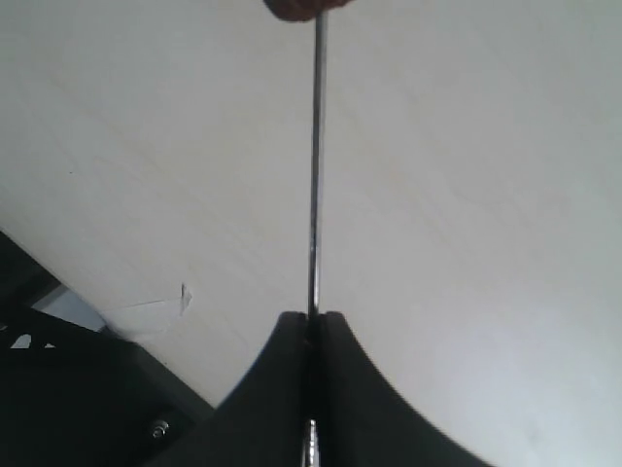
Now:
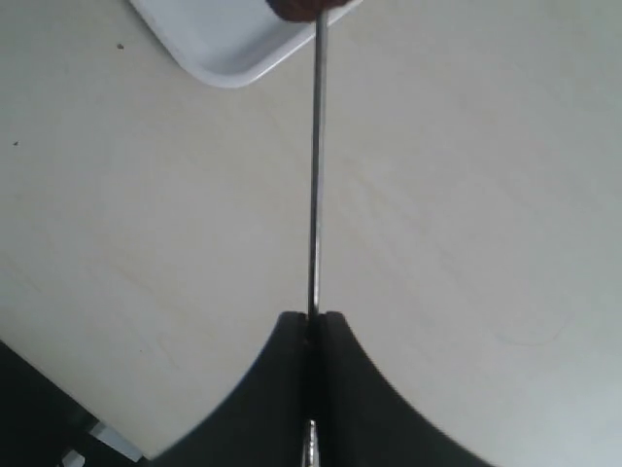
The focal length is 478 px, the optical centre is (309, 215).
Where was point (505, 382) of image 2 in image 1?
[454, 238]
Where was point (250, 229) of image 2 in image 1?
[200, 43]
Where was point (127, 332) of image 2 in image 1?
[52, 147]
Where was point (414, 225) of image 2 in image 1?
[381, 62]
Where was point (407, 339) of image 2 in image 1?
[362, 185]
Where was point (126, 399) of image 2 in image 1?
[50, 223]
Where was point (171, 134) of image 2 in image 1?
out of view
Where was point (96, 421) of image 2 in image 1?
[14, 246]
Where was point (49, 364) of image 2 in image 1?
out of view
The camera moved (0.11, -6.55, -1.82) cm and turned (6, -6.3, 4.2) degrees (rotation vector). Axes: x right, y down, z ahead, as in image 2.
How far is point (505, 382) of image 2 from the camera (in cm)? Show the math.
Same point in image 1: (454, 238)
Lens distortion: small
With the camera's turn undone = (454, 238) rotated by (-6, 6.3, -4.2) degrees = (519, 277)
Shift in y = 277 - 382 = -105 px
Pixels from centre = 277 - 215 = 62 px
Depth = (focal length · move down - pixels from centre · move ahead) / shift = (478 · (-6.55) - 62 · (-1.82)) / (-105) = (-3130.9 - (-112.84)) / (-105) = -3018.06 / (-105) = 28.7 cm
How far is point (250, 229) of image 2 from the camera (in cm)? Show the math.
Same point in image 1: (200, 43)
Lens distortion: small
With the camera's turn undone = (200, 43) rotated by (-6, 6.3, -4.2) degrees = (247, 106)
Shift in y = 106 - 229 = -123 px
Pixels from centre = 106 - 215 = -109 px
Depth = (focal length · move down - pixels from centre · move ahead) / shift = (478 · (-6.55) - (-109) · (-1.82)) / (-123) = (-3130.9 - 198.38) / (-123) = -3329.28 / (-123) = 27.1 cm
